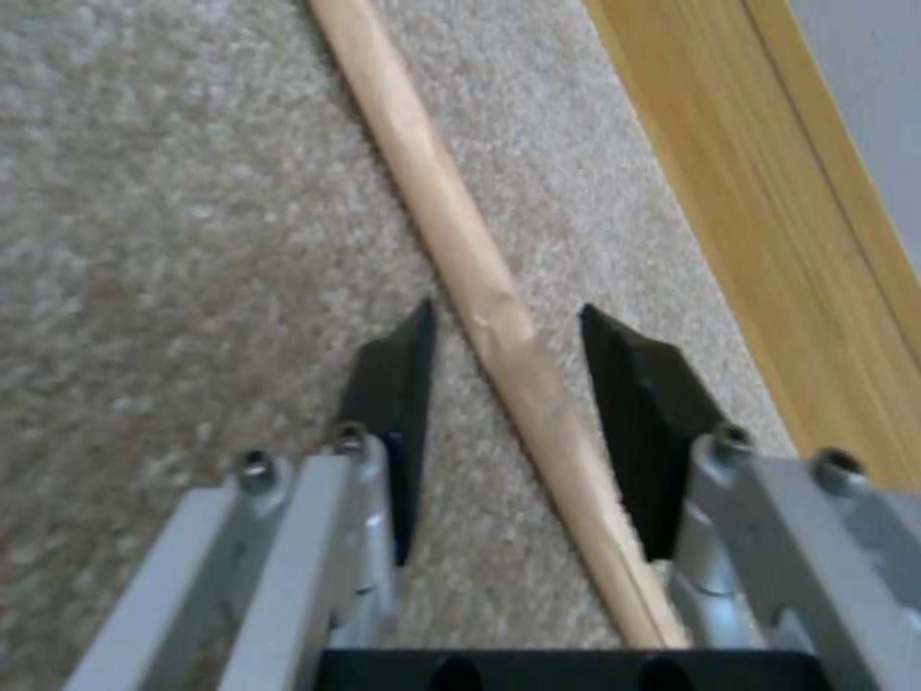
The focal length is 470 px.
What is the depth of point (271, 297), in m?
0.106
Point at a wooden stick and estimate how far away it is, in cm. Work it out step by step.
Position in the image: (500, 327)
Endpoints: (469, 336), (525, 308)
Span in pixels = √((525 - 469)² + (336 - 308)²) = 63 px
Real span ≈ 1.7 cm
Distance = focal length × real span / span in pixels = 470 × 1.7 / 63 = 12.7 cm
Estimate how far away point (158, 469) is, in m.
0.082
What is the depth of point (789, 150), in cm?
29.3
